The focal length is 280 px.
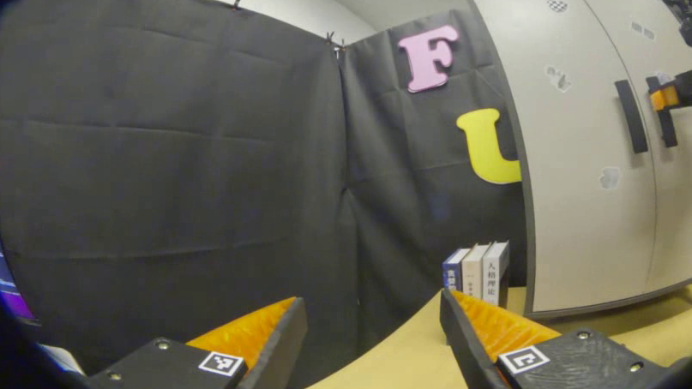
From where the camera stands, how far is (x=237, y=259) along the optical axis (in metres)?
0.843

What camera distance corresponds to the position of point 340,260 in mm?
1185

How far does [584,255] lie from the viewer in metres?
0.366

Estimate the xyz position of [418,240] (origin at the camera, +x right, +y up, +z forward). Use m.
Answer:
(0.312, -0.235, 1.163)

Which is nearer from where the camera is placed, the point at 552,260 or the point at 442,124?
the point at 552,260

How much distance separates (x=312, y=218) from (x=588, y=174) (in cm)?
95.8

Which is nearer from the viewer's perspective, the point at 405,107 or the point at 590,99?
the point at 590,99

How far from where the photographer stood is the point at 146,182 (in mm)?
636

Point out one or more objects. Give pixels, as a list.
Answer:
- table (388,384)

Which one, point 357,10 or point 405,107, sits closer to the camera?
point 405,107

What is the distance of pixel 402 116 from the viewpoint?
116.3 cm

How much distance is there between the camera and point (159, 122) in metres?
0.665

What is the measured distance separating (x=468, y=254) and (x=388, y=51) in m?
1.149

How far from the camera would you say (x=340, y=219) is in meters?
1.219

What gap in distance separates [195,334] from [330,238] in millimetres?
710

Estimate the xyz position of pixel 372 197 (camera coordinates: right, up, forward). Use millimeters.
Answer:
(119, -16, 1235)

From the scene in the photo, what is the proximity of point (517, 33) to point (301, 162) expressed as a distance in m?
0.911

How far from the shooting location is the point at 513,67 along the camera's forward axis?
0.421m
